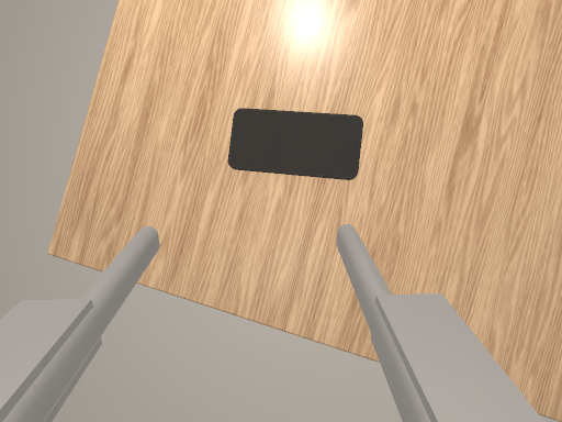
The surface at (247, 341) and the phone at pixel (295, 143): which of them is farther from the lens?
the surface at (247, 341)
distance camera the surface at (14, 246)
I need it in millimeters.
1219 mm
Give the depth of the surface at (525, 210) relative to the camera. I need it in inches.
14.7 in
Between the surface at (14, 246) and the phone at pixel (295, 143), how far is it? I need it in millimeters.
1290 mm
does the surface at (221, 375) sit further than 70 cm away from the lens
yes
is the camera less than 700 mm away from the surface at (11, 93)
no
